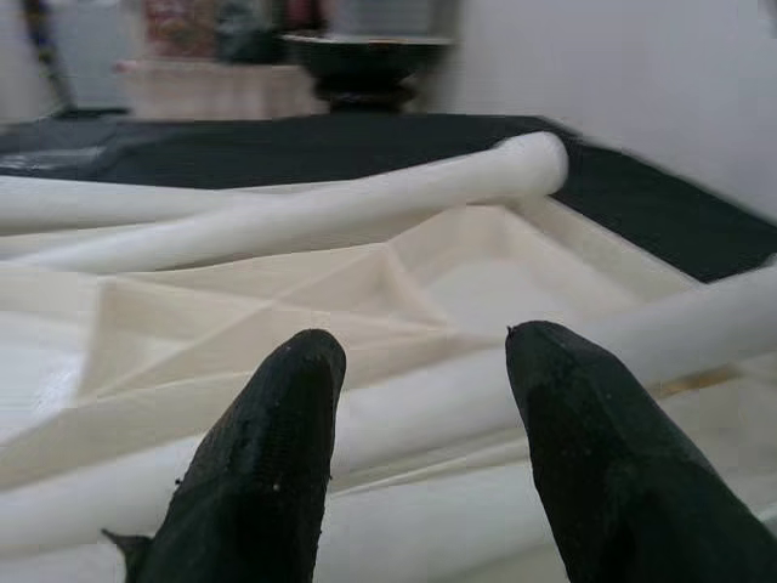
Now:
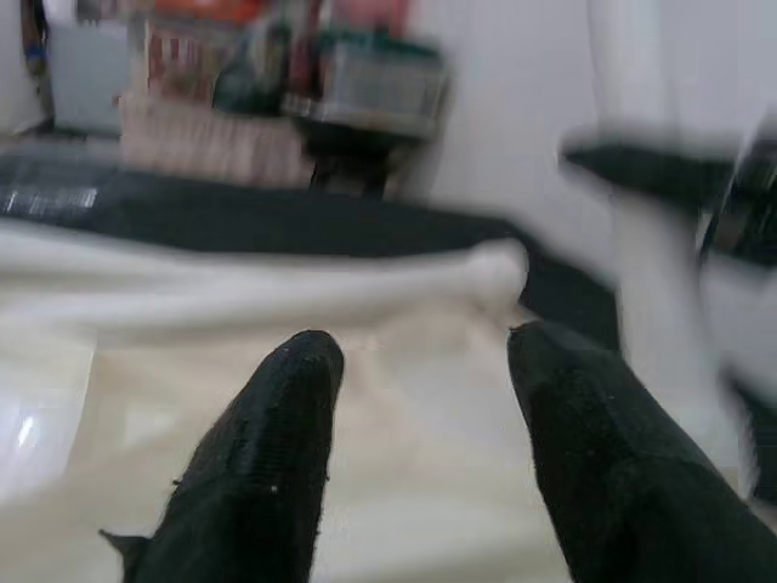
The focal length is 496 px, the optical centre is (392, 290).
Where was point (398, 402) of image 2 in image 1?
[432, 302]
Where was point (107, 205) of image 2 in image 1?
[111, 159]
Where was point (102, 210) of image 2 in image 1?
[106, 164]
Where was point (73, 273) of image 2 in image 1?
[71, 218]
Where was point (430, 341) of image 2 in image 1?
[463, 240]
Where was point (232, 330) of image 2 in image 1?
[244, 254]
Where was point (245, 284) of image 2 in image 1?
[251, 203]
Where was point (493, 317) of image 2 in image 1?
[532, 208]
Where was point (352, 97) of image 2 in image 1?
[354, 17]
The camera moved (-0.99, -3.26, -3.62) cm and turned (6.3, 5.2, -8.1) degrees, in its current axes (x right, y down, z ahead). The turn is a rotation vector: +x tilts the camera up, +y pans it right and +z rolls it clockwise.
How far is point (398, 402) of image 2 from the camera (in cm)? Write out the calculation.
In image 1: (432, 302)
Lens distortion: small
Corrected for the turn = (432, 302) rotated by (-6.3, -5.2, 8.1) degrees = (381, 359)
Parallax in y = 359 - 402 = -43 px
Pixels from centre = 359 - 290 = 69 px
Depth = (focal length * move down - pixels from centre * move ahead) / parallax = (496 * (-3.26) - 69 * (-3.62)) / (-43) = (-1616.96 - (-249.78)) / (-43) = -1367.18 / (-43) = 31.8 cm
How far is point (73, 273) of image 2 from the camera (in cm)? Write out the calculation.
In image 1: (71, 218)
Lens distortion: small
Corrected for the turn = (71, 218) rotated by (-6.3, -5.2, 8.1) degrees = (19, 220)
Parallax in x = 19 - 73 = -54 px
Pixels from centre = 19 - 392 = -373 px
Depth = (focal length * move right - pixels from centre * move ahead) / parallax = (496 * (-0.99) - (-373) * (-3.62)) / (-54) = (-491.04 - 1350.26) / (-54) = -1841.3 / (-54) = 34.1 cm
